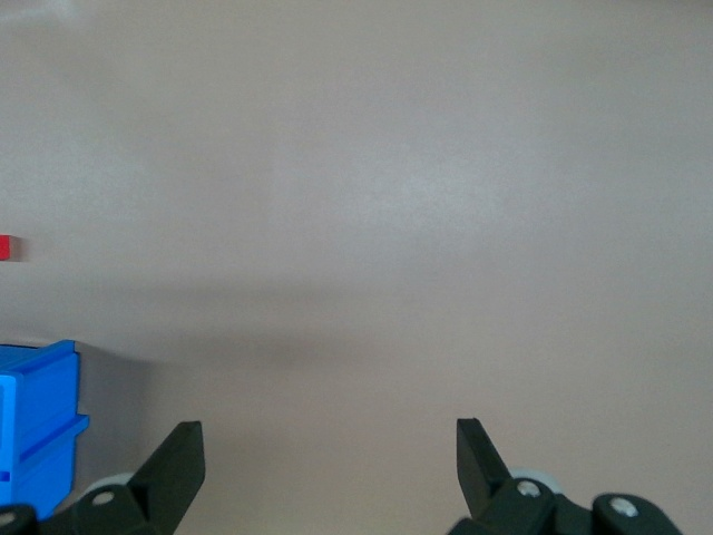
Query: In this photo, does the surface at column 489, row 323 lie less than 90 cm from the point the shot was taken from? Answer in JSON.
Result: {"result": true}
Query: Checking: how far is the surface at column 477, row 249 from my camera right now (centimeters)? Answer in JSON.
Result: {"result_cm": 63.3}
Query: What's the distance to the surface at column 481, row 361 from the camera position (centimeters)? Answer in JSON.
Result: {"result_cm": 65.0}
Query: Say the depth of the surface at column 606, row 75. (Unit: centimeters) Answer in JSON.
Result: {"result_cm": 60.6}
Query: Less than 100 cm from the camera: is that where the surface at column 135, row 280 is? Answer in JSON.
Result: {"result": true}
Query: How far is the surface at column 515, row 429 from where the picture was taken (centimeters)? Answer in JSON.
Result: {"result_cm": 66.1}
